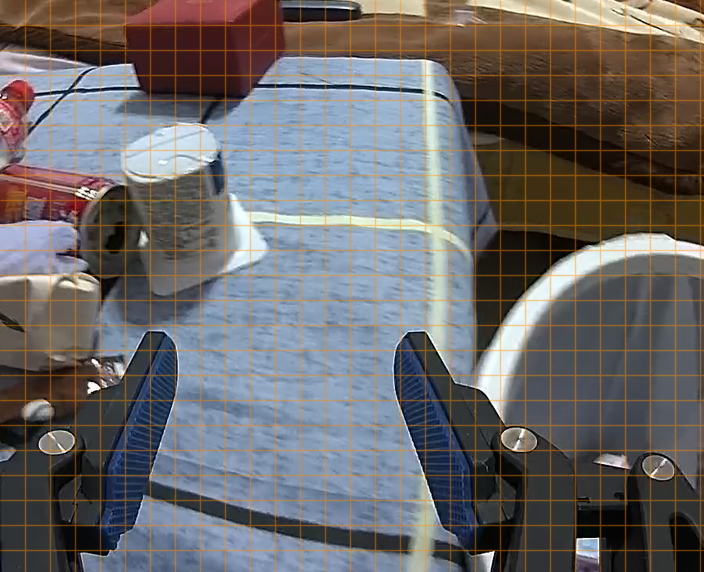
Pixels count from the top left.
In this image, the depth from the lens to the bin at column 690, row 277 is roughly 24 cm.
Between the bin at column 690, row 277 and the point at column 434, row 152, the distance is 18 cm.
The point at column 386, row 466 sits 17 cm from the camera.
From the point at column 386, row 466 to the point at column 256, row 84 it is 31 cm.
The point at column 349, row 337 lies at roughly 21 cm from the camera.
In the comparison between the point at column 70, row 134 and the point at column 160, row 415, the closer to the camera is the point at column 160, row 415.
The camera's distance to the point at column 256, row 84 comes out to 37 cm.
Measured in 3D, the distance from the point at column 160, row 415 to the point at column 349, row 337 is 12 cm.
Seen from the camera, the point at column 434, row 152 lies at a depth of 30 cm.
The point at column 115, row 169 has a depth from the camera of 29 cm.
